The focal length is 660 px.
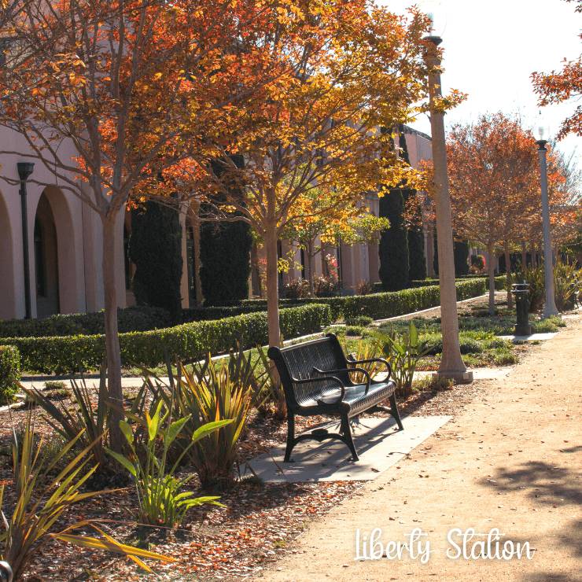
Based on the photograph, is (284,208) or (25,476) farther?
(284,208)

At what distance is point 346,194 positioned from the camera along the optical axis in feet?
28.1

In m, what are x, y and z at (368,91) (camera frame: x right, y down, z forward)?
(0.92, -2.37, 7.81)

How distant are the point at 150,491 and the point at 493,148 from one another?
18.0 meters

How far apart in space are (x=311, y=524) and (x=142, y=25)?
444 centimetres

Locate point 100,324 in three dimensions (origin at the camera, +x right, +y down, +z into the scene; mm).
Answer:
(-3933, 689, 13578)

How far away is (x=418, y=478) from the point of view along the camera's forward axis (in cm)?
495

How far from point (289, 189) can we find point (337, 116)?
1.12m

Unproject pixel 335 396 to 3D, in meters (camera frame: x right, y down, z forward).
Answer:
(0.42, 1.00, 6.20)

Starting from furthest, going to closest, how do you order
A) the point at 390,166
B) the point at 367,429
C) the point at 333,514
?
1. the point at 390,166
2. the point at 367,429
3. the point at 333,514

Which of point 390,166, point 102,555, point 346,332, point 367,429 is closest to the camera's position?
point 102,555

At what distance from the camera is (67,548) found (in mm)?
3723

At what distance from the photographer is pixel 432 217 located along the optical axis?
2303cm

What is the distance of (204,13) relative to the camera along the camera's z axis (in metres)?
6.48

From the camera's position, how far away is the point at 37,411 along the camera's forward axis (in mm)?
7863

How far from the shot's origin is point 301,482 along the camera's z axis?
505 centimetres

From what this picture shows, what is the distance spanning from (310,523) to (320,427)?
8.87 feet

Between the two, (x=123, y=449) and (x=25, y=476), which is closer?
(x=25, y=476)

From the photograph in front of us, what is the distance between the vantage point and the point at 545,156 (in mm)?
17656

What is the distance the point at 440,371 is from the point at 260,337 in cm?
555

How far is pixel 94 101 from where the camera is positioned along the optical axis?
20.5 ft

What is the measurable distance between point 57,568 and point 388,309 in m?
17.9

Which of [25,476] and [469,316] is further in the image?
[469,316]
